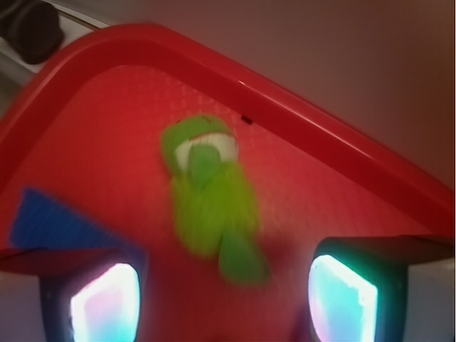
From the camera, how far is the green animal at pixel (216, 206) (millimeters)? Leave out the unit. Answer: 89
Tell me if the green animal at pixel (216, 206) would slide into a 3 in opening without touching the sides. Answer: Yes.
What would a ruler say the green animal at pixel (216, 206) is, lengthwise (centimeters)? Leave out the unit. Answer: 6.7
